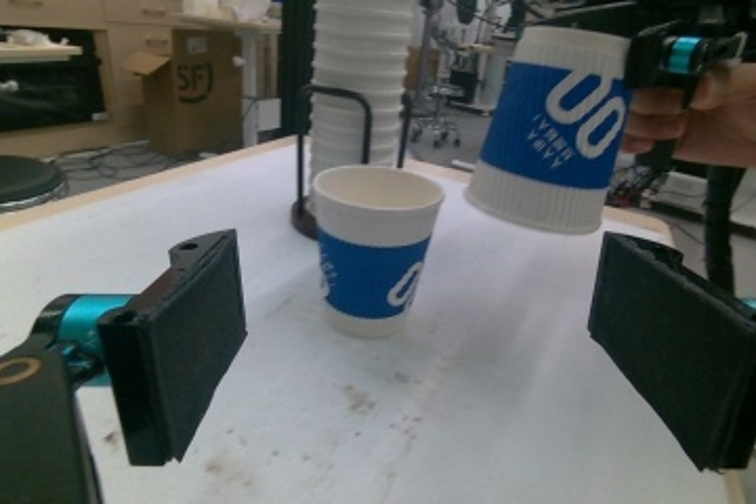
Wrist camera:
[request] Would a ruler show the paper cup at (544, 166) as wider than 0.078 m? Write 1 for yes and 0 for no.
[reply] 0
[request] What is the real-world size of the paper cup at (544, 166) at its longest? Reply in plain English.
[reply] My estimate is 0.09 m.
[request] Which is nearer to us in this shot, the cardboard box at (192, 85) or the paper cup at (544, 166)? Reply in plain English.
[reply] The paper cup, it seems.
